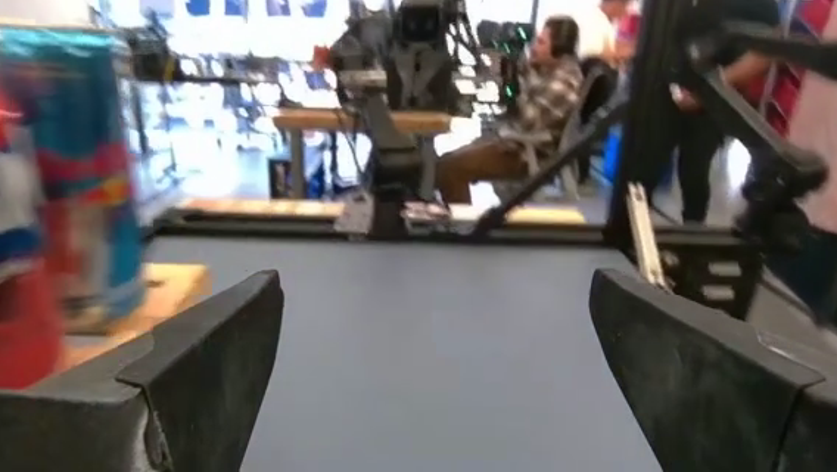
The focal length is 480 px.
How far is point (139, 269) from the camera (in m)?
0.234
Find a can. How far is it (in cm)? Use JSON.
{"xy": [62, 65], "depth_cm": 18.8}
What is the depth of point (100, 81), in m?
0.200
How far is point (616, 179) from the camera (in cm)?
73.4
